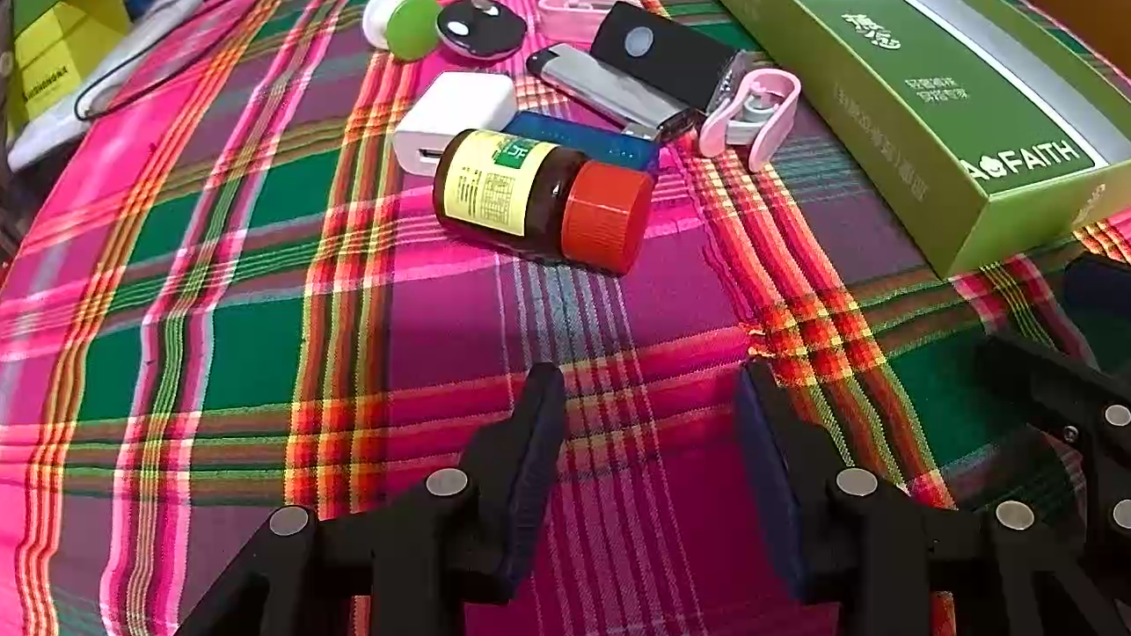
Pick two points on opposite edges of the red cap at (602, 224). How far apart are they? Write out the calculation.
Physical size ~ 2.6 cm
Edge pixels: (593, 265), (617, 166)
Size in the image = sqrt((617 - 593)**2 + (265 - 166)**2) = 102 px
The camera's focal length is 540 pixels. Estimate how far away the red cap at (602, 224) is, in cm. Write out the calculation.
Distance = focal length * physical size / size in the image = 540 * 2.6 / 102 = 13.8 cm
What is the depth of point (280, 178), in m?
0.184
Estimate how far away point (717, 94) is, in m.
0.189
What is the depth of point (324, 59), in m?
0.251
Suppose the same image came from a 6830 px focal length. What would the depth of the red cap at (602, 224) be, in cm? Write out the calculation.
Distance = focal length * physical size / size in the image = 6830 * 2.6 / 102 = 174.1 cm
